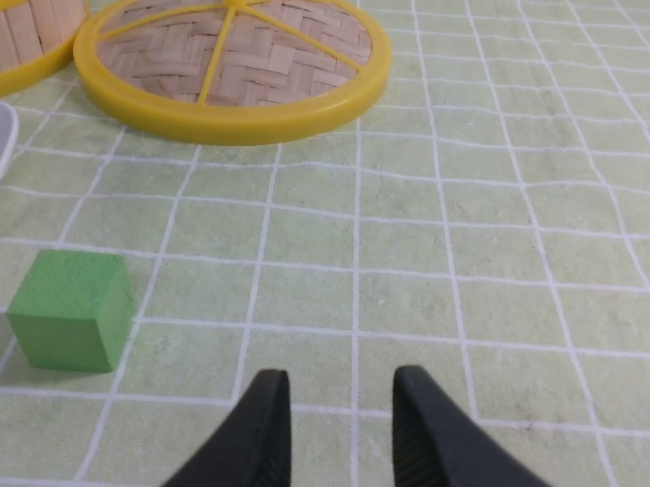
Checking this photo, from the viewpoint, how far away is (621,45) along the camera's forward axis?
0.515 m

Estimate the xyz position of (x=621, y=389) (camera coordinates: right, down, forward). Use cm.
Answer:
(12.6, 6.2, 26.2)

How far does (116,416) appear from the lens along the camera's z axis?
0.775 ft

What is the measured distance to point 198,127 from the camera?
36.8 cm

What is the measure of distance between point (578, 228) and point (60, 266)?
0.861 ft

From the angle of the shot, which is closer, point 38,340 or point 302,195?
point 38,340

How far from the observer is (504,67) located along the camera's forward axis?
0.473 m

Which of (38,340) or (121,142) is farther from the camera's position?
(121,142)

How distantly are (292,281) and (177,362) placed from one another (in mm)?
68

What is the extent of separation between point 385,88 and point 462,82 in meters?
0.060

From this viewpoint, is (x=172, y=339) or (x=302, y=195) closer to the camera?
(x=172, y=339)

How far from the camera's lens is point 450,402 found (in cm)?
10.0

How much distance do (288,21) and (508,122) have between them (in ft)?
0.550

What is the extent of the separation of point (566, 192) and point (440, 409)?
0.983 ft

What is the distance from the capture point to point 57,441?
227mm

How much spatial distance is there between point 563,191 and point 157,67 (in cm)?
26.2

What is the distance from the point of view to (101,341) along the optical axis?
0.236 m

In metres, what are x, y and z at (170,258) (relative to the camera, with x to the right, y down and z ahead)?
(-0.076, 0.008, 0.300)

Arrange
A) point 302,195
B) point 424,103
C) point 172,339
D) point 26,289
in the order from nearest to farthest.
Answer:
point 26,289
point 172,339
point 302,195
point 424,103

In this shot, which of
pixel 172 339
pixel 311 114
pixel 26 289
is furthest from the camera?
pixel 311 114

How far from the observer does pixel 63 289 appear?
23.6 centimetres

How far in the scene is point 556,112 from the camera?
42.9cm

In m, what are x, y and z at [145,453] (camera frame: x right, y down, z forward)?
(-0.067, 0.078, 0.226)
